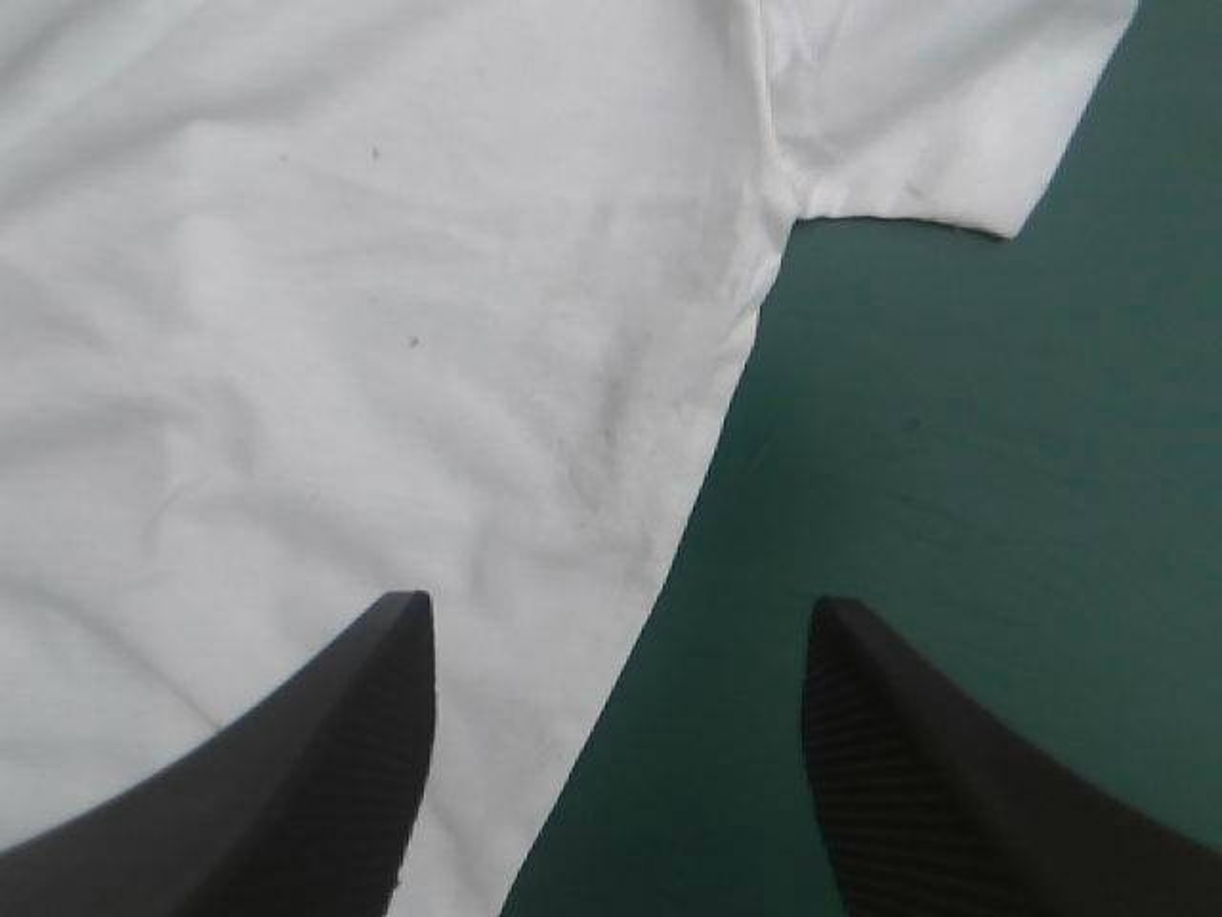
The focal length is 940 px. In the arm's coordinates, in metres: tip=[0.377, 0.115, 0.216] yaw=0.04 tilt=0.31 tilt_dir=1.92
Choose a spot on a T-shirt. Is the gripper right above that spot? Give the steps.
T-shirt: at (384, 287)
Going straight down, the gripper lands at: (662, 501)
Gap right in the picture ≈ -0.077 m
Gap up in the picture ≈ 0.057 m
Picture right, in the arm's axes = (cos(yaw), sin(yaw)) = (cos(0.04), sin(0.04)) = (0.999, 0.040)
Picture up, in the arm's axes = (-sin(yaw), cos(yaw)) = (-0.040, 0.999)
Move = gap right × picture right + gap up × picture up = -0.077 × (0.999, 0.040) + 0.057 × (-0.040, 0.999) = (-0.079, 0.054) m
Goal = tip + move = (0.377, 0.115) + (-0.079, 0.054) = (0.298, 0.169) m
Distance to move = √((-0.079)² + 0.054²) = 0.096 m
Lined up (within 0.02 m)? 0.096 ≥ 0.02, so no
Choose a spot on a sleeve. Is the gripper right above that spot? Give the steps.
Sleeve: at (930, 109)
Going straight down, the gripper lands at: (662, 501)
Gap right in the picture ≈ 0.068 m
Gap up in the picture ≈ 0.105 m
Picture right, in the arm's axes = (cos(yaw), sin(yaw)) = (cos(0.04), sin(0.04)) = (0.999, 0.040)
Picture up, in the arm's axes = (-sin(yaw), cos(yaw)) = (-0.040, 0.999)
Move = gap right × picture right + gap up × picture up = 0.068 × (0.999, 0.040) + 0.105 × (-0.040, 0.999) = (0.064, 0.108) m
Goal = tip + move = (0.377, 0.115) + (0.064, 0.108) = (0.441, 0.223) m
Distance to move = √(0.064² + 0.108²) = 0.126 m
Lined up (within 0.02 m)? 0.126 ≥ 0.02, so no
